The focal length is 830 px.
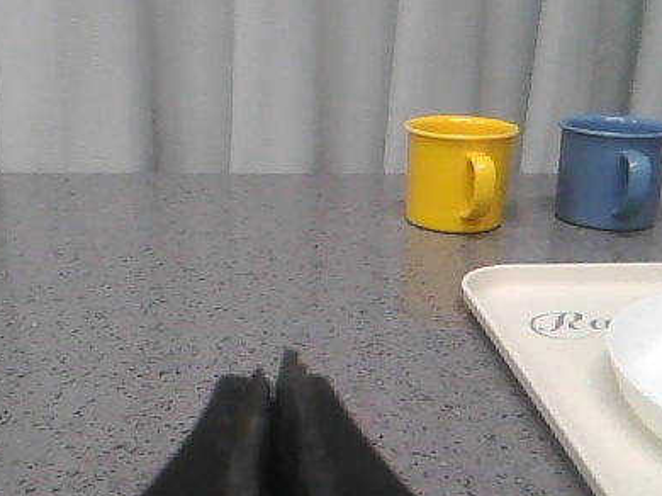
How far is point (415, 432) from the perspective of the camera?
32.3cm

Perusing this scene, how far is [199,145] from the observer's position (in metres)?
0.72

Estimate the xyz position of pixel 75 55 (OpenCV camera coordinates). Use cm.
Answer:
(-21.1, -15.9, 67.7)

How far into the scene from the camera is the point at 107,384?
1.158ft

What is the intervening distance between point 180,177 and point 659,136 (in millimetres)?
377

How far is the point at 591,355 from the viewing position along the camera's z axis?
1.282 ft

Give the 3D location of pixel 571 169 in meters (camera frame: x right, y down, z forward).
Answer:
(0.168, -0.055, 0.598)

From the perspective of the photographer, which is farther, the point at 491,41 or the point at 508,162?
the point at 491,41

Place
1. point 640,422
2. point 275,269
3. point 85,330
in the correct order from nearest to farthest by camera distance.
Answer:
1. point 640,422
2. point 85,330
3. point 275,269

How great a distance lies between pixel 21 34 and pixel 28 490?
19.23 inches

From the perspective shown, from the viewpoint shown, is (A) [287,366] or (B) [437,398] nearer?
(A) [287,366]

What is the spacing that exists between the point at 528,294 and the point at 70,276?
0.853 feet

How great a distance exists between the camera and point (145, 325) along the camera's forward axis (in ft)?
1.35

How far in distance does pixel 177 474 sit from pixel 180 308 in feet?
1.15

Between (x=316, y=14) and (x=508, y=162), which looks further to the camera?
(x=316, y=14)

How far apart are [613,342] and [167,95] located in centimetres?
46.3

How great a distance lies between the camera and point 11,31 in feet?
2.18

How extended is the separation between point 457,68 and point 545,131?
3.76 inches

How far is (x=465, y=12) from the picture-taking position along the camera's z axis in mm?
698

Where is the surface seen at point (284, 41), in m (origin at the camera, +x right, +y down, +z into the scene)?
(-0.039, -0.171, 0.691)

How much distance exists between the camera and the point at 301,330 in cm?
41.3

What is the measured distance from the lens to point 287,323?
41.9cm

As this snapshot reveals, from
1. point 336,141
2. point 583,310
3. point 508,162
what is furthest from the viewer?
point 336,141
